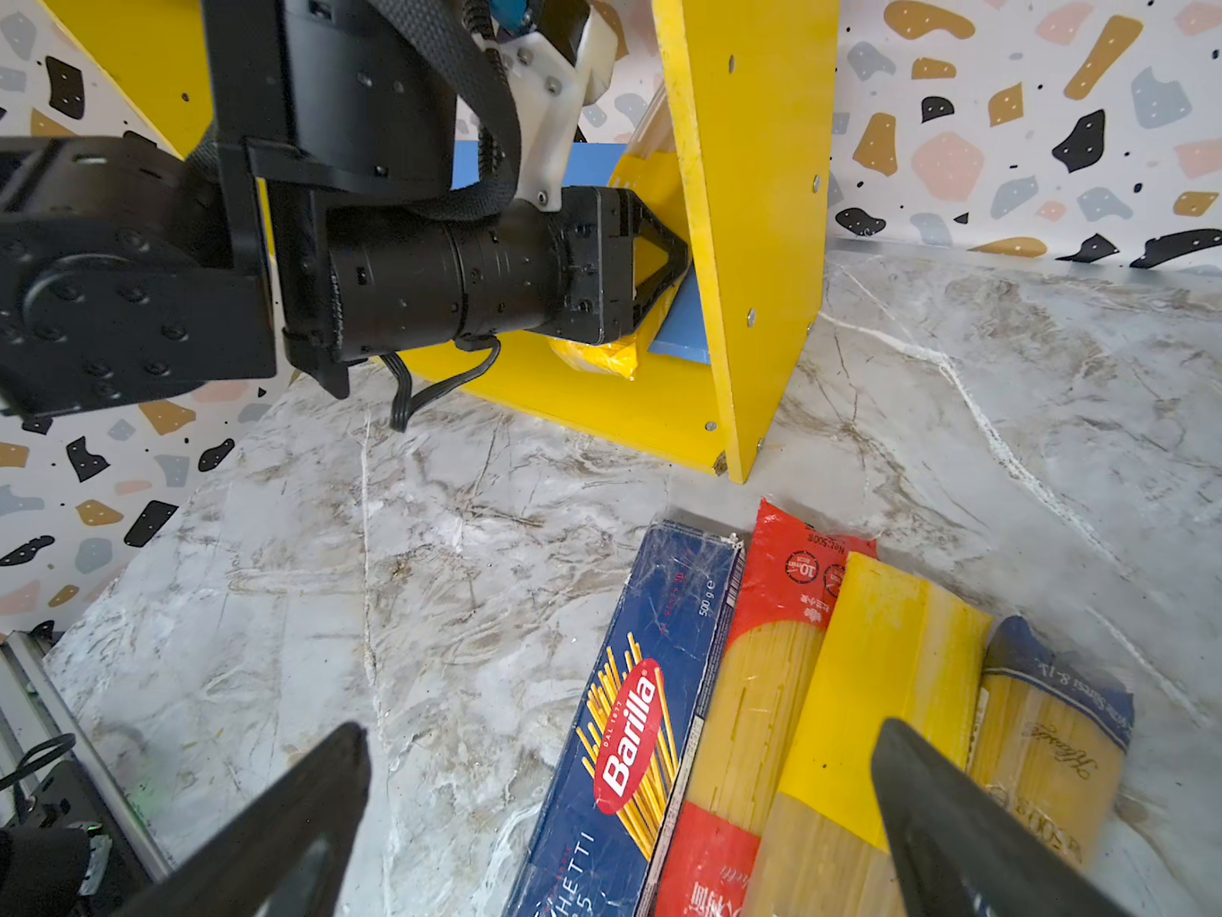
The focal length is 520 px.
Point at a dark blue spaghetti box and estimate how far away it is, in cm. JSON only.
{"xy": [599, 838], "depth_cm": 28.9}
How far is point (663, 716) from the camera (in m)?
0.314
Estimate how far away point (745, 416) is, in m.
0.371
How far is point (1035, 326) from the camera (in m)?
0.422
